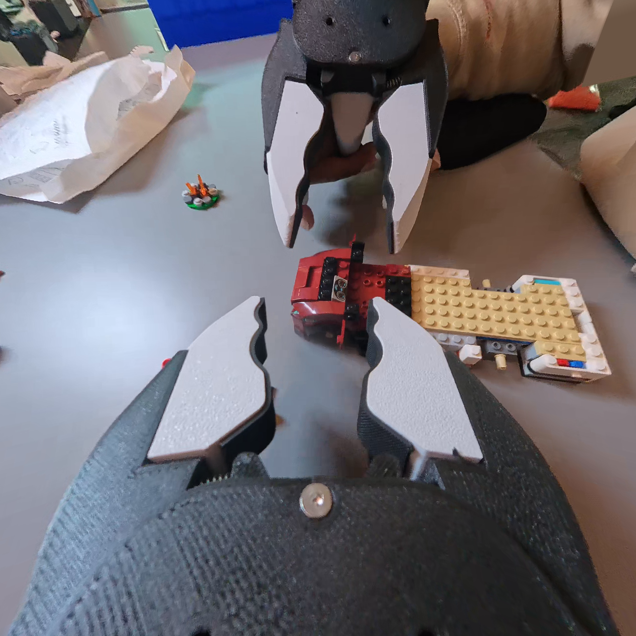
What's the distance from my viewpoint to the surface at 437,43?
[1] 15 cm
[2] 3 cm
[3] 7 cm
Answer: 1
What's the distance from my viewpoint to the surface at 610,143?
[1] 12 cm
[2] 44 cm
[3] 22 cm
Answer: 3
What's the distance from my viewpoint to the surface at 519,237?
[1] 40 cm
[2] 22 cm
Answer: 2
